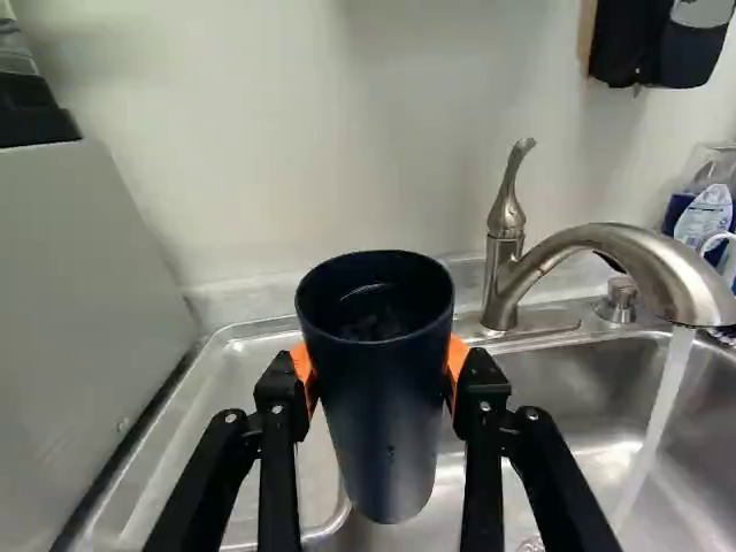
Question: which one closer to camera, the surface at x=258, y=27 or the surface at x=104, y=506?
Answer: the surface at x=104, y=506

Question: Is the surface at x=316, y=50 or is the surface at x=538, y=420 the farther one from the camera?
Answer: the surface at x=316, y=50

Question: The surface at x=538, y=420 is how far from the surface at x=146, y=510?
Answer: about 0.36 metres

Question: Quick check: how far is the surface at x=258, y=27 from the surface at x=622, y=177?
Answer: about 0.58 metres

